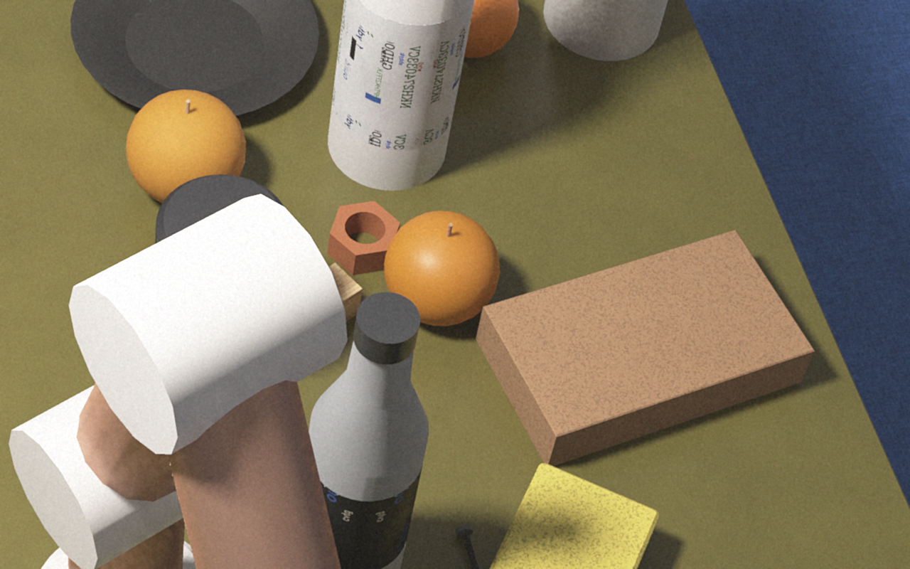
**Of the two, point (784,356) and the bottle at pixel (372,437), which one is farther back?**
point (784,356)

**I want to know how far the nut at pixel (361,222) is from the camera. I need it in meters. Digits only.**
1.32

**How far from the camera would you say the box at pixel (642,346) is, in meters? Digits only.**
1.26

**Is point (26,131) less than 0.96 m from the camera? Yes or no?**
no

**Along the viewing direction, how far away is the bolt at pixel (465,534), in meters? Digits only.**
1.20

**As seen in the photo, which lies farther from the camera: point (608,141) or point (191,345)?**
point (608,141)

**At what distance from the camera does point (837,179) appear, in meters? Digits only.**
2.38

